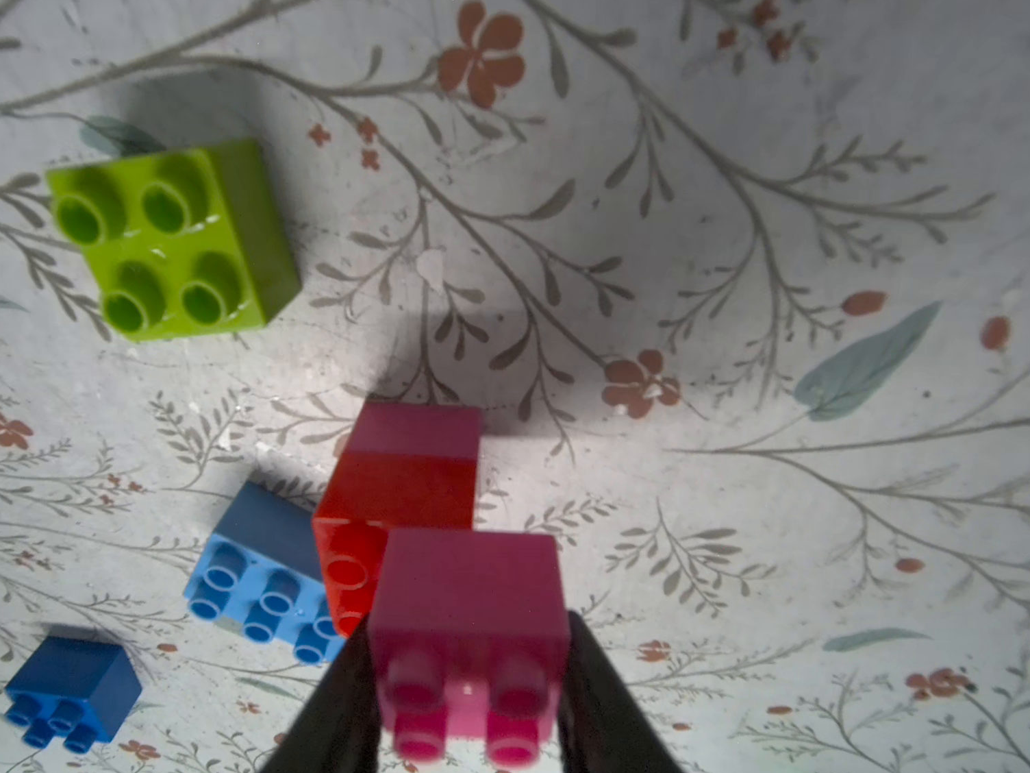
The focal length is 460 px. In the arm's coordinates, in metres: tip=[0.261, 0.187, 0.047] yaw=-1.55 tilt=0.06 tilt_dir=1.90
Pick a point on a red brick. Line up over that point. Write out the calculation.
Red brick: at (401, 497)
Spot straight below the gripper: (480, 635)
Error right in the image ≈ -0.019 m
Error up in the image ≈ 0.021 m
Image right, in the arm's axes = (cos(yaw), sin(yaw)) = (cos(-1.55), sin(-1.55)) = (0.021, -1.000)
Image up, in the arm's axes = (-sin(yaw), cos(yaw)) = (1.000, 0.021)
Move = error right × image right + error up × image up = -0.019 × (0.021, -1.000) + 0.021 × (1.000, 0.021) = (0.021, 0.019) m
Goal = tip + move = (0.261, 0.187) + (0.021, 0.019) = (0.282, 0.206) m
Length of the move = √(0.021² + 0.019²) = 0.028 m
Lined up before moving (within 0.02 m)? 0.028 ≥ 0.02, so no
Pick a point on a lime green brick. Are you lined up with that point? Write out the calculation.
Lime green brick: at (173, 242)
Spot straight below the gripper: (480, 635)
Error right in the image ≈ -0.059 m
Error up in the image ≈ 0.069 m
Image right, in the arm's axes = (cos(yaw), sin(yaw)) = (cos(-1.55), sin(-1.55)) = (0.021, -1.000)
Image up, in the arm's axes = (-sin(yaw), cos(yaw)) = (1.000, 0.021)
Move = error right × image right + error up × image up = -0.059 × (0.021, -1.000) + 0.069 × (1.000, 0.021) = (0.068, 0.060) m
Goal = tip + move = (0.261, 0.187) + (0.068, 0.060) = (0.329, 0.247) m
Length of the move = √(0.068² + 0.060²) = 0.091 m
Lined up (within 0.02 m)? 0.091 ≥ 0.02, so no
